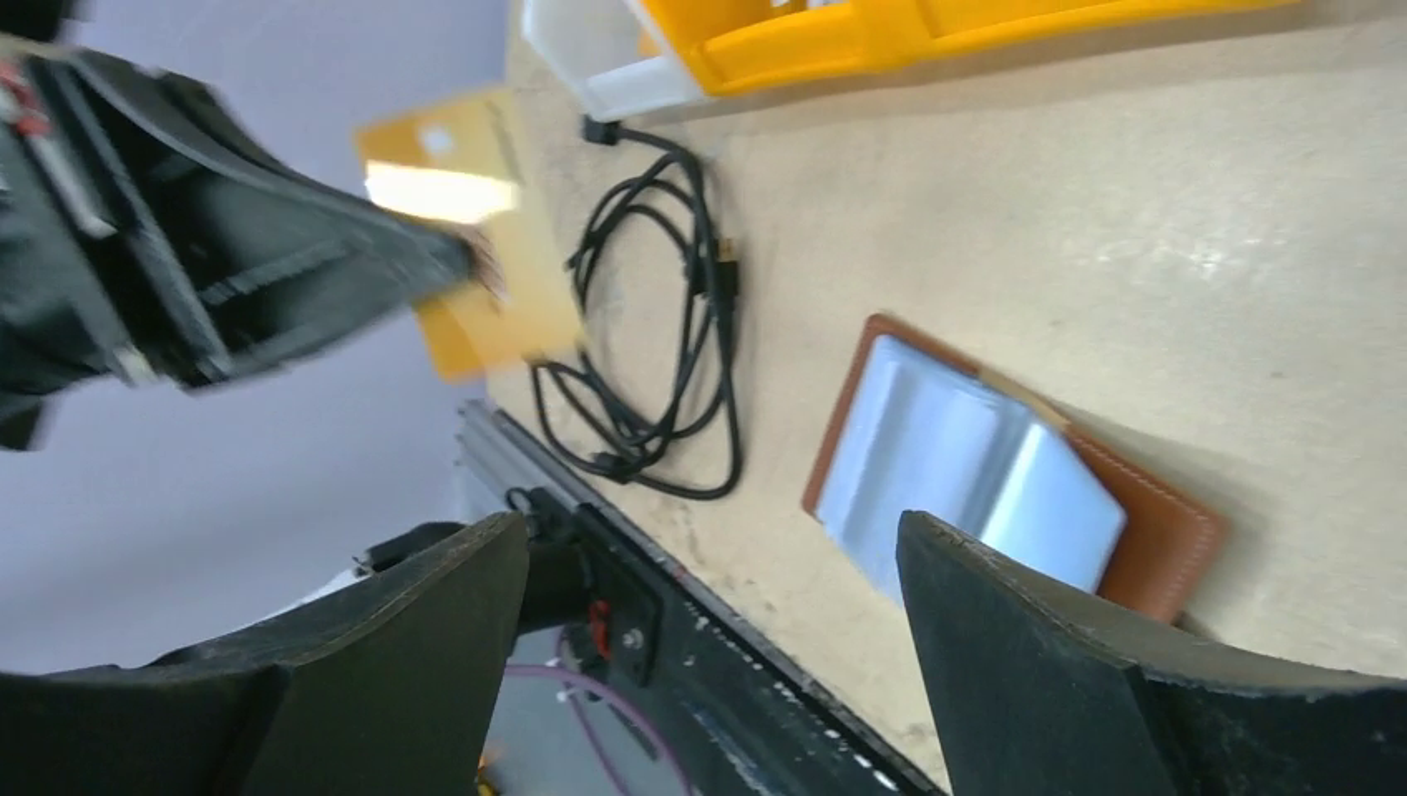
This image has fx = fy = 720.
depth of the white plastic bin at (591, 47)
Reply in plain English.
Along the camera's viewing axis, the white plastic bin at (591, 47) is 422 mm out.
